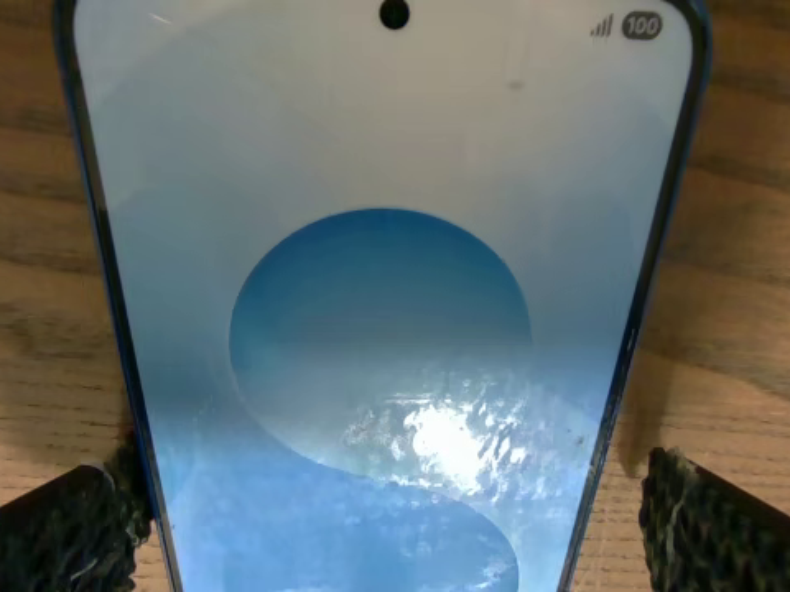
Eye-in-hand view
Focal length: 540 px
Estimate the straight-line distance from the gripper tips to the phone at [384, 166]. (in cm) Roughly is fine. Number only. 6
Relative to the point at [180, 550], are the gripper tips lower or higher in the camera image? higher
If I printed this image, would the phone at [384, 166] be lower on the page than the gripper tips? no
